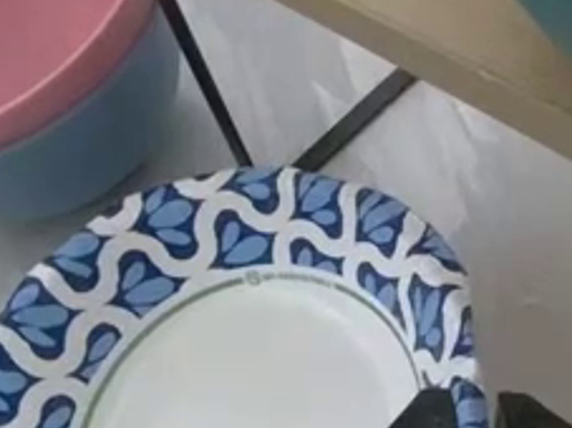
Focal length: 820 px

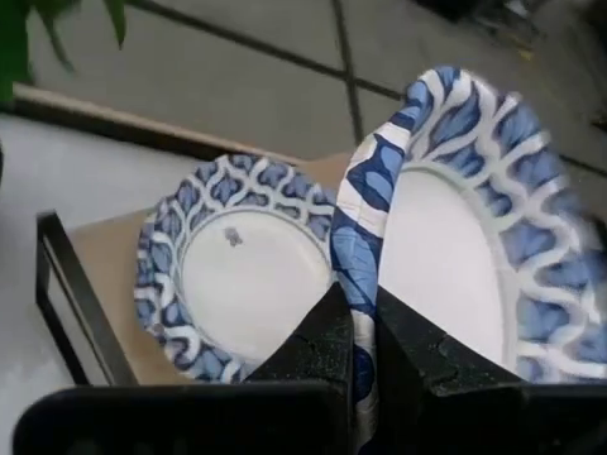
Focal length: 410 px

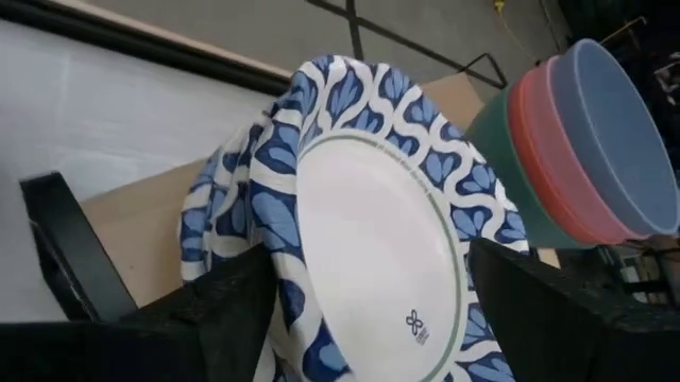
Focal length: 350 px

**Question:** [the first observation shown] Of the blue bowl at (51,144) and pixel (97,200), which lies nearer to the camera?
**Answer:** The blue bowl at (51,144) is closer to the camera.

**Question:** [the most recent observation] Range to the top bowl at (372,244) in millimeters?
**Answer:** Depth: 173 mm.

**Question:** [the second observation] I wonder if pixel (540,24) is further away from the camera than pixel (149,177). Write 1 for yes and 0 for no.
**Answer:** 1

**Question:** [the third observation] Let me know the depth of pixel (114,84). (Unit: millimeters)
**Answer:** The depth is 307 mm.

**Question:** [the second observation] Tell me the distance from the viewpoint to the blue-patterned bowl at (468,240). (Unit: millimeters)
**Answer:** It's roughly 176 mm from the lens.

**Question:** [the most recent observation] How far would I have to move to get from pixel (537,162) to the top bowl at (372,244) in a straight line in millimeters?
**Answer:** Straight line: 135 mm.

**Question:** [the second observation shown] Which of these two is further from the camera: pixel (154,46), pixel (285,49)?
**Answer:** Farther: pixel (285,49)

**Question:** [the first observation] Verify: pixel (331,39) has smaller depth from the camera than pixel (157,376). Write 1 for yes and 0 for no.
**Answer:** 0

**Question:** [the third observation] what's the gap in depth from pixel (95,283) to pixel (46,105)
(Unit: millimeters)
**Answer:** Pixel (46,105) sits 164 mm further back.

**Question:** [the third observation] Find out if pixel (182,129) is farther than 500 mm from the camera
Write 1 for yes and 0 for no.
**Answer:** 0

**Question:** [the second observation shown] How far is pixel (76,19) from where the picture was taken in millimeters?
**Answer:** The depth is 1569 mm.

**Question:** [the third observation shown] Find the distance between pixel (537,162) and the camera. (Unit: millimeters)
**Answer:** Maybe 228 mm.

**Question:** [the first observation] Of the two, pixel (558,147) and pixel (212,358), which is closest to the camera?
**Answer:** Pixel (558,147) is closer.

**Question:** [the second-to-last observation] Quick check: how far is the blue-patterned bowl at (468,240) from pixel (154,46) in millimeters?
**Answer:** Roughly 1817 mm in a straight line.

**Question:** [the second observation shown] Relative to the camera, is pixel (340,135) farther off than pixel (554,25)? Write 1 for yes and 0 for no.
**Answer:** 0

